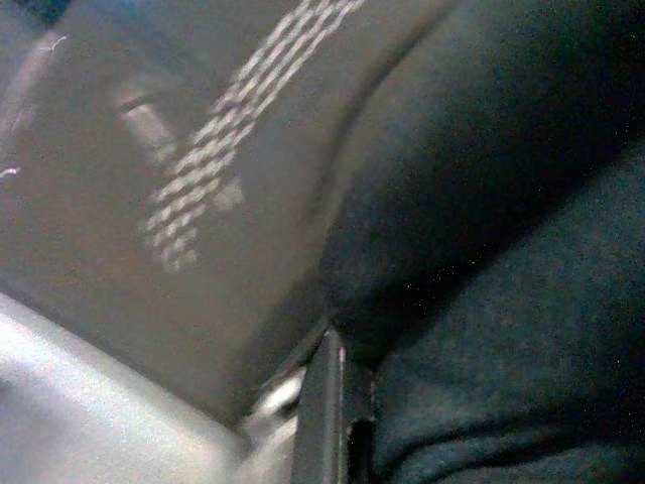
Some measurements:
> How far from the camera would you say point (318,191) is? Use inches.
~10.0 in
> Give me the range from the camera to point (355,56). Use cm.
~23.7 cm
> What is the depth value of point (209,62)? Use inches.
~8.7 in
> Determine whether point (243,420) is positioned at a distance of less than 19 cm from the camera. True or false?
False
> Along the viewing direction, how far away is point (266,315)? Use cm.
~26.6 cm
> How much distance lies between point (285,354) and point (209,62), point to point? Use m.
~0.185 m
